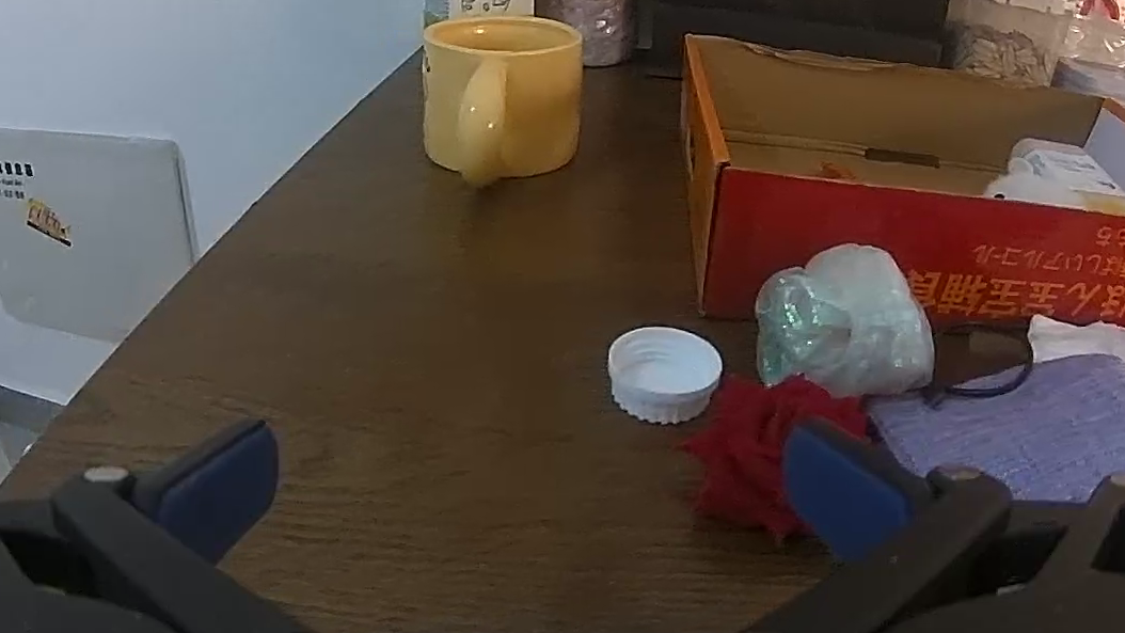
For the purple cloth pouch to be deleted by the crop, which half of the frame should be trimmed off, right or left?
Right.
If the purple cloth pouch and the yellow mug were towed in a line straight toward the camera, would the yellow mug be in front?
No.
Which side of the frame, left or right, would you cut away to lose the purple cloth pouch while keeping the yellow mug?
Right.
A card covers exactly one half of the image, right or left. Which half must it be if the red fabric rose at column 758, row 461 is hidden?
Right.
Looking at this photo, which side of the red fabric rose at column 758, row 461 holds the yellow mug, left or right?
Left.
